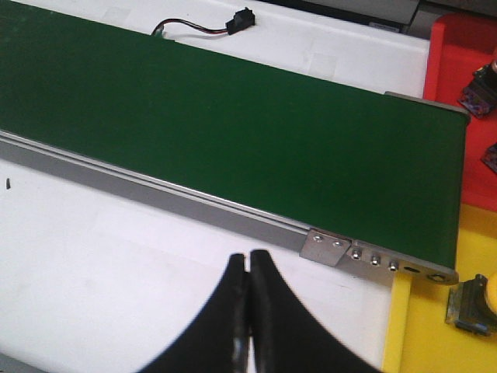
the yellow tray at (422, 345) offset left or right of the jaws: right by 5.6 in
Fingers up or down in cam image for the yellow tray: down
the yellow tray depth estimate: 12.7 in
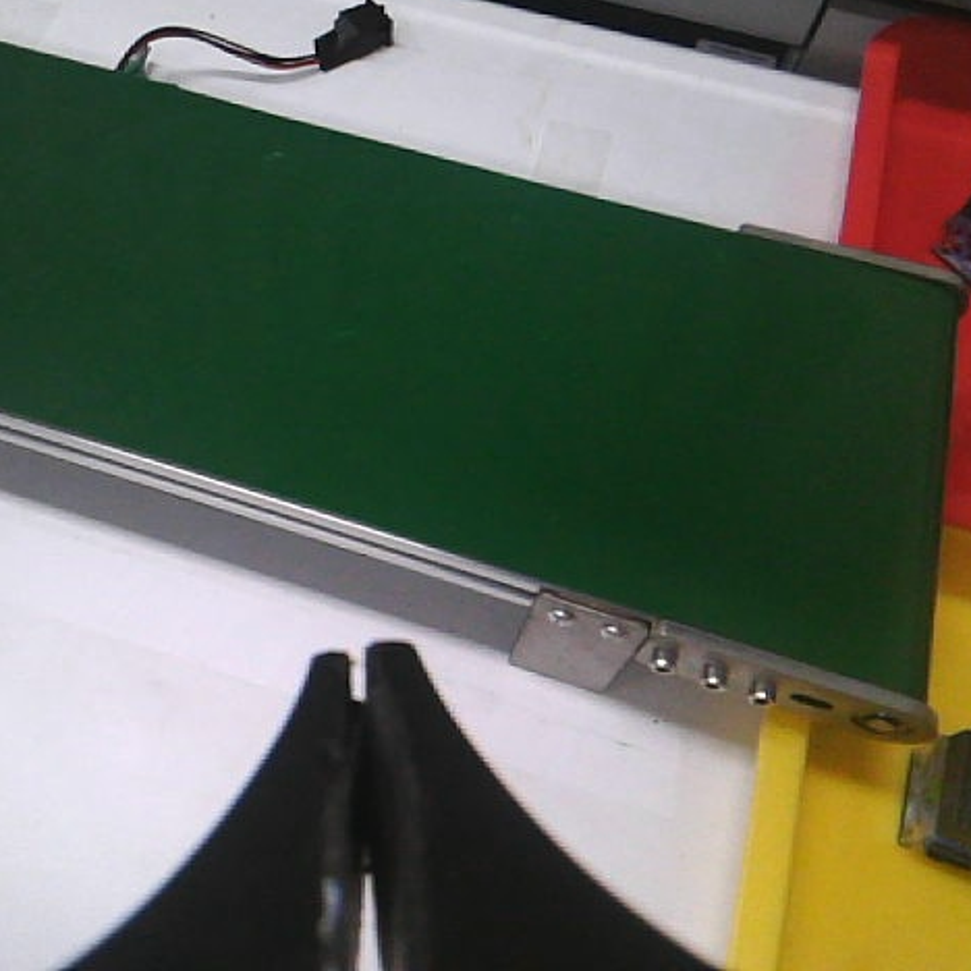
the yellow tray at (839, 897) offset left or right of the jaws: right by 5.8 in
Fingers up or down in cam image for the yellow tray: down
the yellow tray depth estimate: 12.7 in
